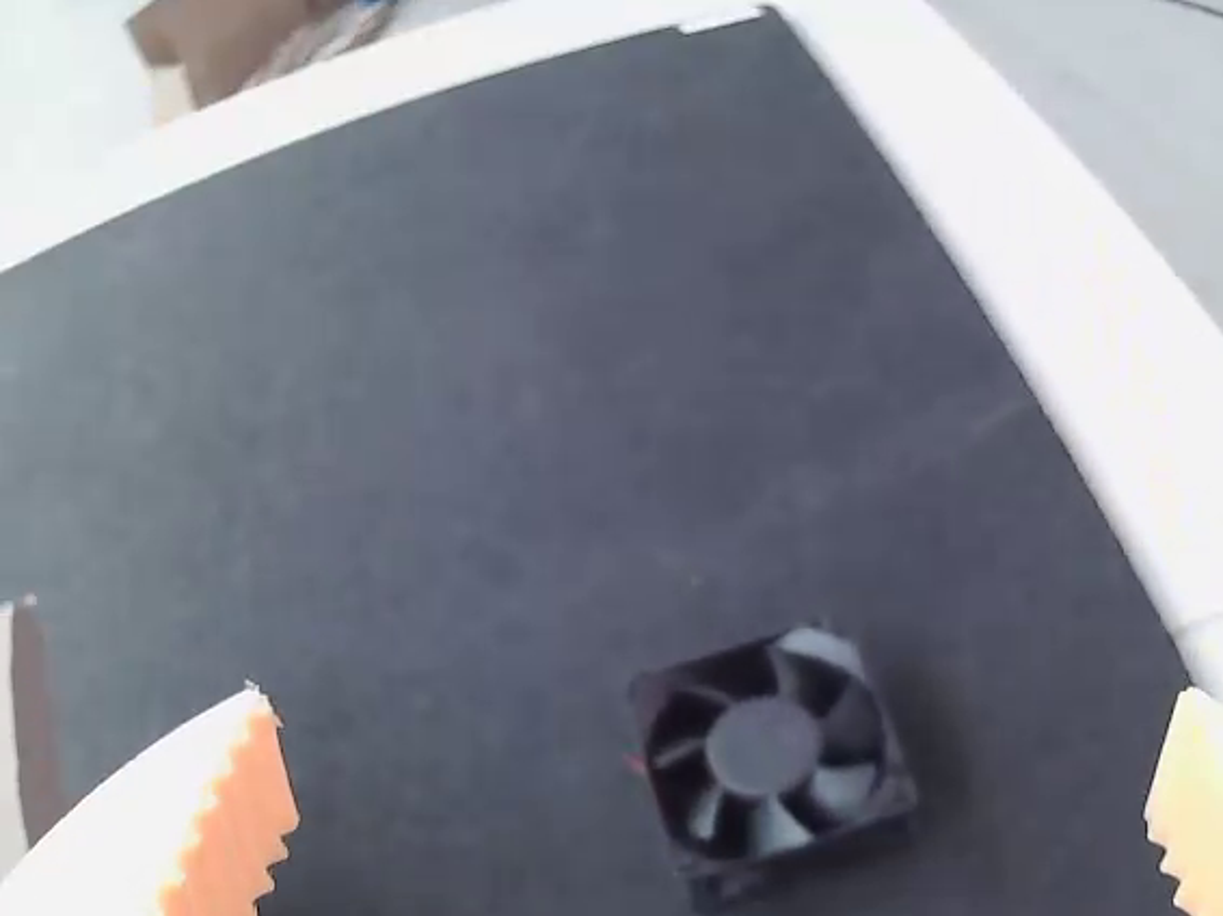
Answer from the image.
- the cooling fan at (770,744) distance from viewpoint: 44.2 centimetres
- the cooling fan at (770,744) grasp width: 9.2 centimetres
